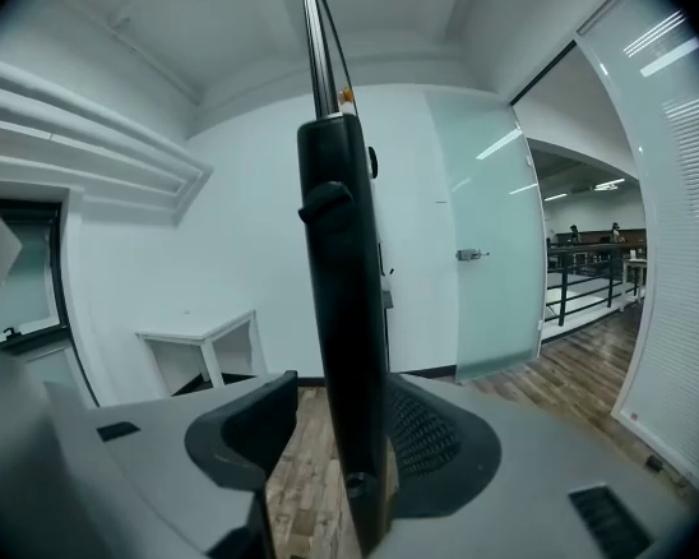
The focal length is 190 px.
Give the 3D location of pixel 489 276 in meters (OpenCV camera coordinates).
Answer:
(1.064, -0.024, 1.308)

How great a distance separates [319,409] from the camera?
1.295 meters

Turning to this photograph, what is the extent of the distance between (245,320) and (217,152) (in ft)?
5.051

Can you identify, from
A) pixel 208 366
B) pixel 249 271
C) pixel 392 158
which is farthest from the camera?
pixel 249 271

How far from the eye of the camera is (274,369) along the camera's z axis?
155.0 cm

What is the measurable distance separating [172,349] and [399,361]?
6.559ft

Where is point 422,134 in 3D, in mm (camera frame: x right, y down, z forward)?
(575, -1097, 1229)

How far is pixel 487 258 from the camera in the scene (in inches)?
50.92

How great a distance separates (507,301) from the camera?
1316mm

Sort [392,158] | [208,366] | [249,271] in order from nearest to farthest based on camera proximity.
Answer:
1. [208,366]
2. [392,158]
3. [249,271]

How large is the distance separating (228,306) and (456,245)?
1897 millimetres

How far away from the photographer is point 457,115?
46.46 inches

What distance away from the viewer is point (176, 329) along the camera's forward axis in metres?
0.977

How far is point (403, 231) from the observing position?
1.330 m

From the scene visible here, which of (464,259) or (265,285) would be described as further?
(265,285)

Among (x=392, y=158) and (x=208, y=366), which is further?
(x=392, y=158)

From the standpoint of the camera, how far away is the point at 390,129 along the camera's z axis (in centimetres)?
124.4

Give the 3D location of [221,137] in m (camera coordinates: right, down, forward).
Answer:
(-1.162, -1.329, 1.316)

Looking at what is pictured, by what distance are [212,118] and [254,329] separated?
213.4cm

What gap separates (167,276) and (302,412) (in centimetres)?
168.0

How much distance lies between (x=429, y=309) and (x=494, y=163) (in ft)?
4.152

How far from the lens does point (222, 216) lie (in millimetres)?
1394

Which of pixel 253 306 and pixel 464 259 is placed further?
pixel 253 306
